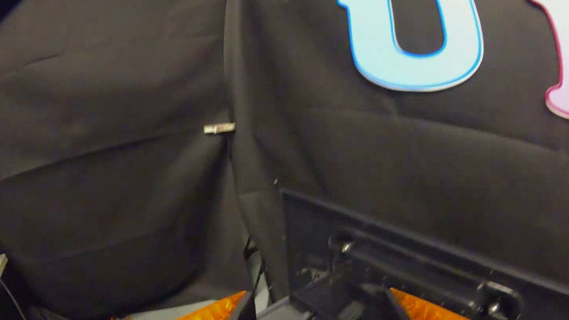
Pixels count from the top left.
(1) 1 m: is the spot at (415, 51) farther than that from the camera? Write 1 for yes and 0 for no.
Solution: 0
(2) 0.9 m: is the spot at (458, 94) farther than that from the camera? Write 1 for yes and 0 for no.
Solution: 0
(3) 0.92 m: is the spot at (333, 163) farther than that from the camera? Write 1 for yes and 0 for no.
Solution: 0
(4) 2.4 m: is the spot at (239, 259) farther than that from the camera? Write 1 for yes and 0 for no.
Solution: 0
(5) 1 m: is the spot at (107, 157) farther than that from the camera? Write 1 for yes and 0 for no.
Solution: 0
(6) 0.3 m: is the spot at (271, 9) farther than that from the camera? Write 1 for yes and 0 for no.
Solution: 1
